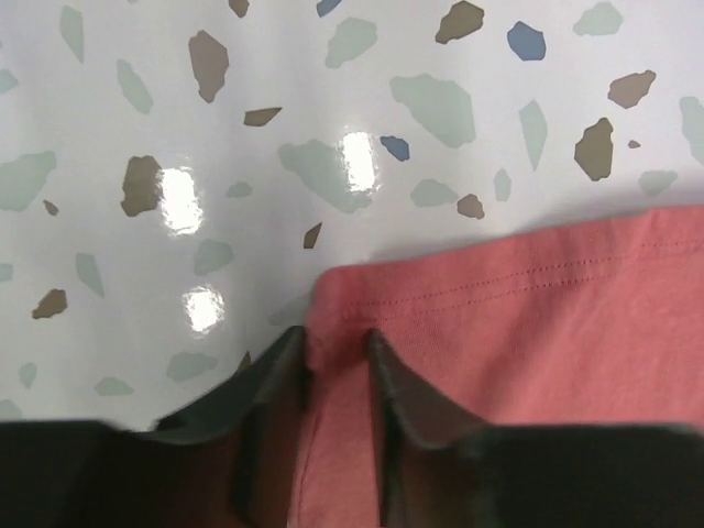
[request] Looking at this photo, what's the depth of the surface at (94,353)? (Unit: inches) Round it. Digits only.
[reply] 6
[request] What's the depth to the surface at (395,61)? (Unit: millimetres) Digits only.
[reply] 144
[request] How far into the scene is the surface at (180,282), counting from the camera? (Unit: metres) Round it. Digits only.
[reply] 0.14
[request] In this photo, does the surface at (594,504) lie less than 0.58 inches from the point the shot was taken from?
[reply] No
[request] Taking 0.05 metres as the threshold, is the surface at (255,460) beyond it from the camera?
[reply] Yes
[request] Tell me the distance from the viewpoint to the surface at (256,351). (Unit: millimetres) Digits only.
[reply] 150
